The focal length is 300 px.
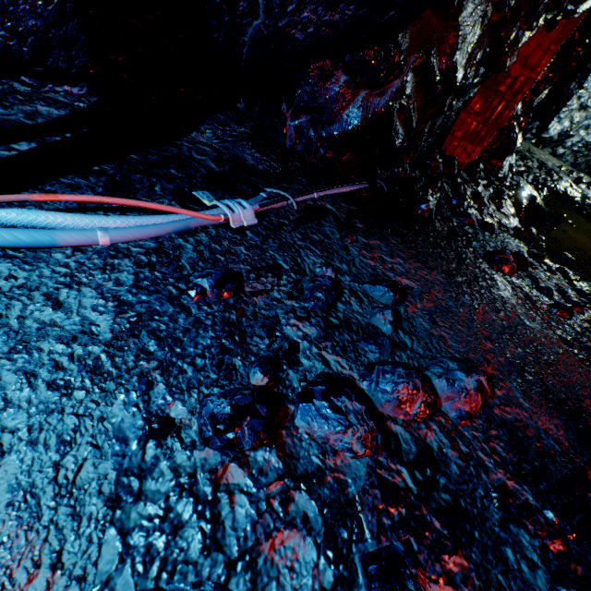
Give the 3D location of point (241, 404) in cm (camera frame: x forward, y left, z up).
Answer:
(91, 17, -34)

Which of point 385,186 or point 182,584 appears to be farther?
point 385,186

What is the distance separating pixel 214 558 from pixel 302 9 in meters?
2.54

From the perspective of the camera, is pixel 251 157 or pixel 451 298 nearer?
pixel 451 298

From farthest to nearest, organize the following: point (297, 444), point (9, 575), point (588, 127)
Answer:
point (588, 127) → point (297, 444) → point (9, 575)

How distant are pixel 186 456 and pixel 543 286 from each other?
10.3ft

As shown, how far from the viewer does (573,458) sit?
55.5 inches

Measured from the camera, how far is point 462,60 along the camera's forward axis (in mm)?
2486

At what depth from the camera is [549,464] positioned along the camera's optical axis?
1.33 meters

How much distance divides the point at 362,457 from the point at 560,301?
2.69 m

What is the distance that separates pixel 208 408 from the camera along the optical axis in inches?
35.9

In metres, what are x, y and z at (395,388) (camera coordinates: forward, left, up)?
(1.18, -0.40, -0.37)

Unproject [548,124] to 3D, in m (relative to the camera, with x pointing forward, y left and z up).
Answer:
(9.27, -7.95, 5.38)

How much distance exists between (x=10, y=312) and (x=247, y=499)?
3.19 feet

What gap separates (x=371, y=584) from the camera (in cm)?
80

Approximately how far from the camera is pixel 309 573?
0.79 meters

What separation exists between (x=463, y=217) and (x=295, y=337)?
9.35ft

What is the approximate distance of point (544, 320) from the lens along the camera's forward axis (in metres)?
2.29

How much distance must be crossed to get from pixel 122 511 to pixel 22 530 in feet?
0.64

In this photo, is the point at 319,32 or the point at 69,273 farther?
the point at 319,32

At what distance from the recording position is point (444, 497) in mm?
1063

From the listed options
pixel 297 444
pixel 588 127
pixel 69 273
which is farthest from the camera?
pixel 588 127

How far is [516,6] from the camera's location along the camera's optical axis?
2.34 m
